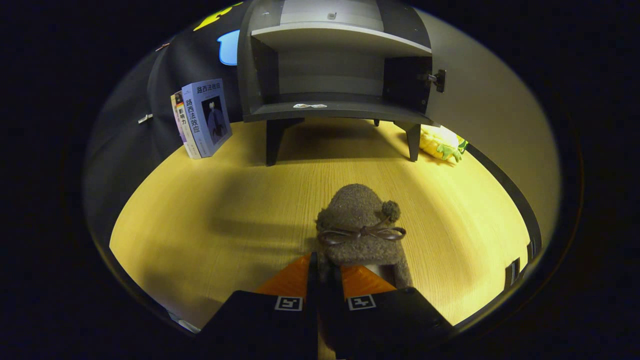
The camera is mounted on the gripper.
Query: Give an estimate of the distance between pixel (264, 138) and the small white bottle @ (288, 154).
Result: I can't answer that: there isn't a small white bottle in the photo.
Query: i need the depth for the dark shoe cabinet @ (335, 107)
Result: The camera is 23.3 centimeters from the dark shoe cabinet @ (335, 107).
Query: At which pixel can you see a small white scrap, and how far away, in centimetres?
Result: (310, 106), 24.2 centimeters
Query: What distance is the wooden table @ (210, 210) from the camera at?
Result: About 22.3 centimeters from the camera.
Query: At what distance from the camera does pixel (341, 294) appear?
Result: Around 7.4 centimeters.
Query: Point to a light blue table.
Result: I can't answer that: there isn't a light blue table in the photo.
